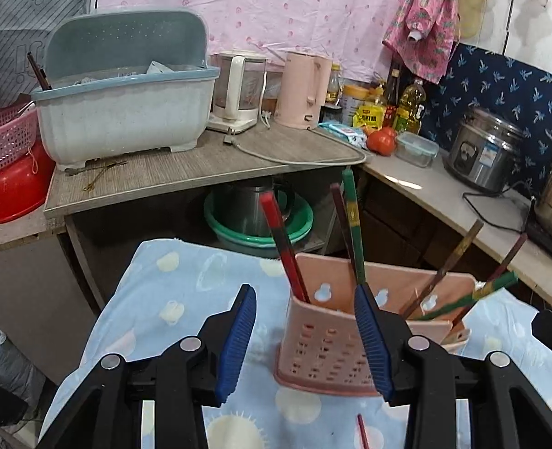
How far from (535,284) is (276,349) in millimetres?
574

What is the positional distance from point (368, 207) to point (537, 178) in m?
0.747

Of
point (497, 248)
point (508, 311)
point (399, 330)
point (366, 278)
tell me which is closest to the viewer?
point (399, 330)

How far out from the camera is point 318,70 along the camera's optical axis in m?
0.741

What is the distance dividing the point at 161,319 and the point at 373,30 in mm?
1269

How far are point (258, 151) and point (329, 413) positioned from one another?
1.845 feet

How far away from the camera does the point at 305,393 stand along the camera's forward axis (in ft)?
0.888

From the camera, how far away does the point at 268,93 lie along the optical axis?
2.970ft

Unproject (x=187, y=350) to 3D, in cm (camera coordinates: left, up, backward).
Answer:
(2.8, -3.8, -7.7)

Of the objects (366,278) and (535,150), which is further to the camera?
(535,150)

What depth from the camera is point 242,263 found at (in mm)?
402

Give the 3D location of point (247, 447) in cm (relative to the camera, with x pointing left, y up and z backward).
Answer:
(3.5, -21.9, -21.3)

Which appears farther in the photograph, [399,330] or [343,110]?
[343,110]

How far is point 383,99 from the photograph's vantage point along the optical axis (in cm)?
91.4

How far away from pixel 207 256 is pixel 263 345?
155 mm

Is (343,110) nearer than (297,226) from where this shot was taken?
No

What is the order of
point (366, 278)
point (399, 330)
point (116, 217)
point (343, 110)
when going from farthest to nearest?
point (343, 110) → point (116, 217) → point (366, 278) → point (399, 330)

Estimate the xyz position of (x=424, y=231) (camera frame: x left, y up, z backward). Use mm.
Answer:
(-454, -23, -779)

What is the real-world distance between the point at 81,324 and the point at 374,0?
1537 millimetres

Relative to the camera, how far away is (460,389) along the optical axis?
0.198 feet

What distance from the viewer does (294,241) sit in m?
0.787

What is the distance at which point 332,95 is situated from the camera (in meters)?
1.000

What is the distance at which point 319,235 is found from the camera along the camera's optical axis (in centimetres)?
99.1
